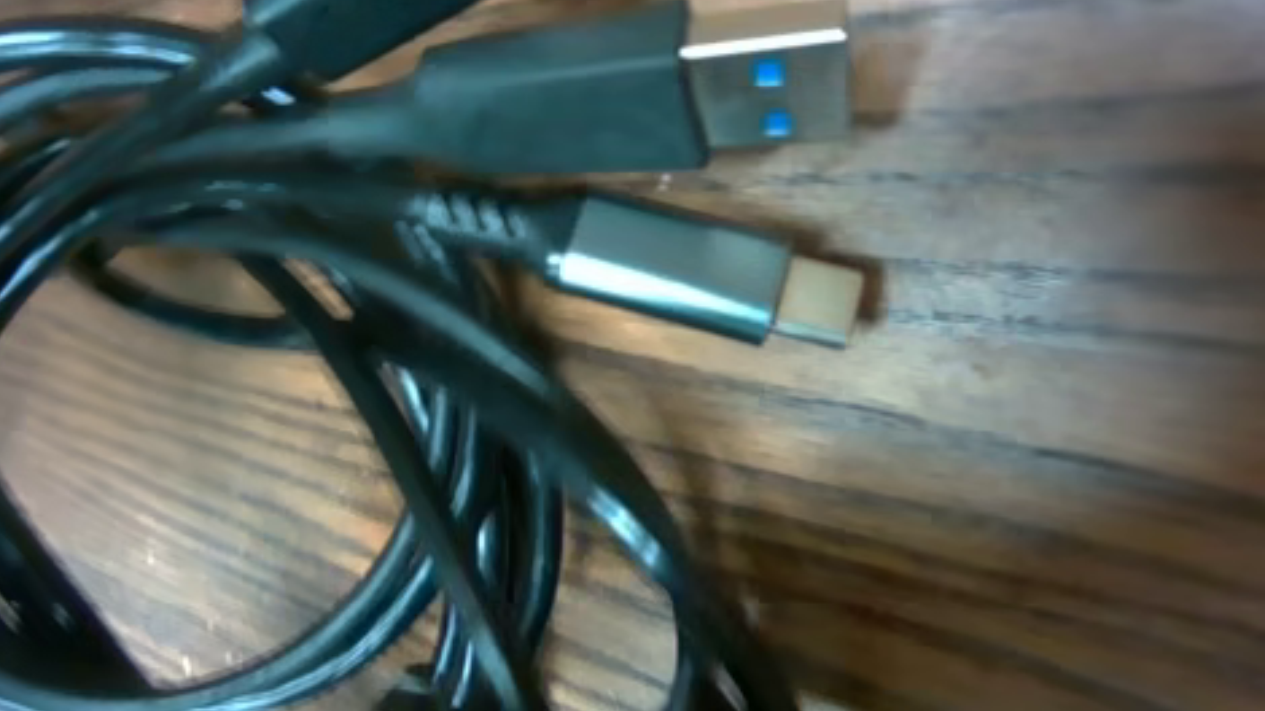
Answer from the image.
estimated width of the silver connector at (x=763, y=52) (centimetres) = 1.3
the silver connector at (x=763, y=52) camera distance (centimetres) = 6.8
